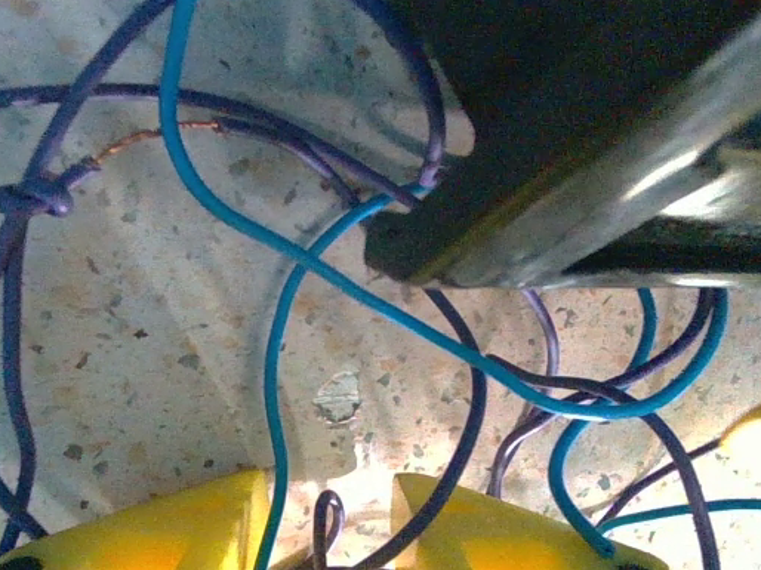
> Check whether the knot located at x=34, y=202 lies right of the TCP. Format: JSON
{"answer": false}
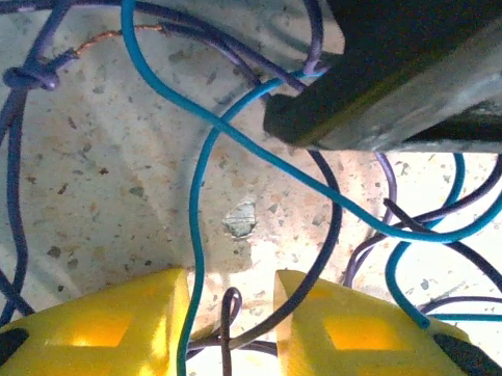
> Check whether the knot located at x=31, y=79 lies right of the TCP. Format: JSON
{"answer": false}
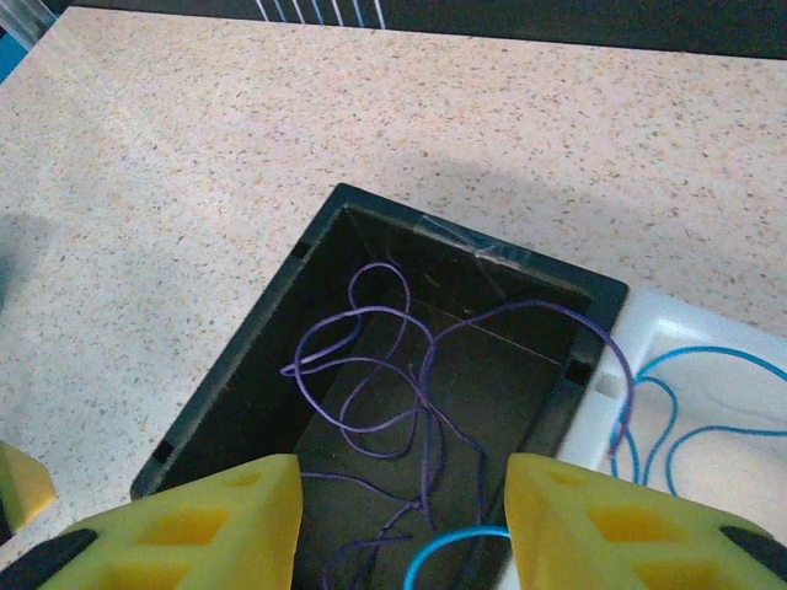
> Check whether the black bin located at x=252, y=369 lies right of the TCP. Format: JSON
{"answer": false}
